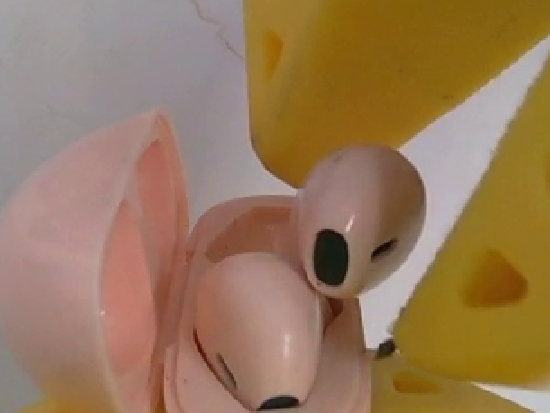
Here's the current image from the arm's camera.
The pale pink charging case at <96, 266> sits six centimetres from the camera.
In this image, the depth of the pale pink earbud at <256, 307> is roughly seven centimetres.
